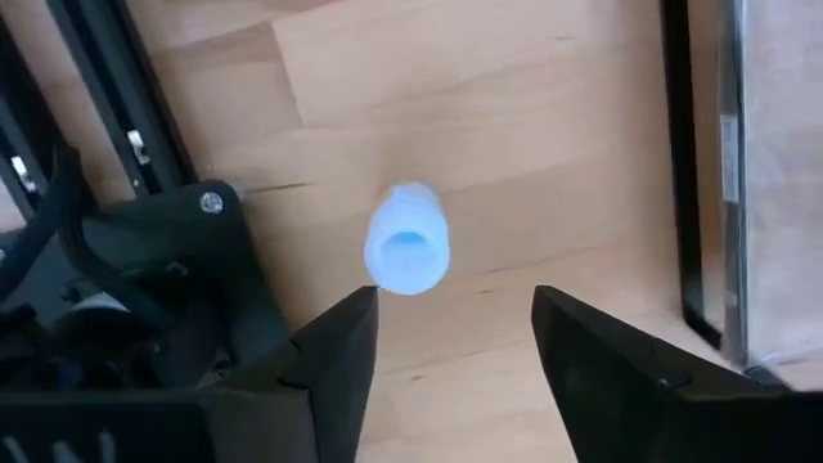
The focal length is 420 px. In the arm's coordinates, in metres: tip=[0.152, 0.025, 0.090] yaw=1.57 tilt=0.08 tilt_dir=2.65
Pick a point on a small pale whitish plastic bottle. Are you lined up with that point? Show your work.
Small pale whitish plastic bottle: pixel (406, 252)
Where the gripper would land: (439, 254)
Gap right in the image ≈ -0.012 m
Gap up in the image ≈ 0.000 m
Image right, in the arm's axes = (cos(yaw), sin(yaw)) = (cos(1.57), sin(1.57)) = (0.001, 1.000)
Image up, in the arm's axes = (-sin(yaw), cos(yaw)) = (-1.000, 0.001)
Move = gap right * image right + gap up * image up = -0.012 * (0.001, 1.000) + 0.000 * (-1.000, 0.001) = (0.000, -0.012) m
Target = tip + move = (0.152, 0.025) + (0.000, -0.012) = (0.152, 0.013) m
Length of the move = sqrt(0.000^2 + (-0.012)^2) = 0.012 m
Lined up (within 0.02 m)? 0.012 < 0.02, so yes
